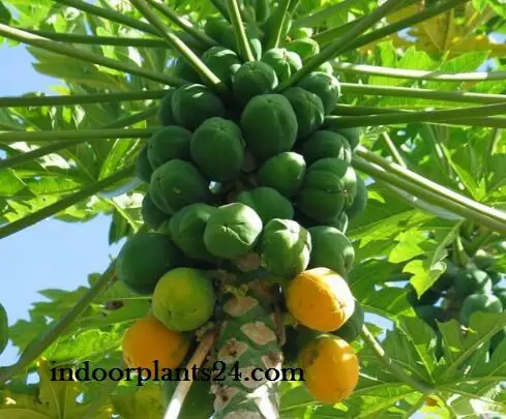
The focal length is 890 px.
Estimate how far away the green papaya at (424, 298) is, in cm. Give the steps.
Edges: (406, 295), (440, 297)
Actual size ≈ 17.1 cm
Apparent size = √((440 - 406)² + (297 - 295)²) = 34 px
Depth = focal length · actual size / apparent size = 890 · 17.1 / 34 = 447.6 cm
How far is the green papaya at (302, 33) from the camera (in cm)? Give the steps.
Edges: (289, 34), (313, 32)
Actual size ≈ 8.4 cm
Apparent size = √((313 - 289)² + (34 - 32)²) = 24 px
Depth = focal length · actual size / apparent size = 890 · 8.4 / 24 = 311.5 cm
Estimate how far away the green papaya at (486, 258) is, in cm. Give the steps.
Edges: (474, 253), (491, 266)
Actual size ≈ 10.6 cm
Apparent size = √((491 - 474)² + (266 - 253)²) = 21 px
Depth = focal length · actual size / apparent size = 890 · 10.6 / 21 = 449.2 cm
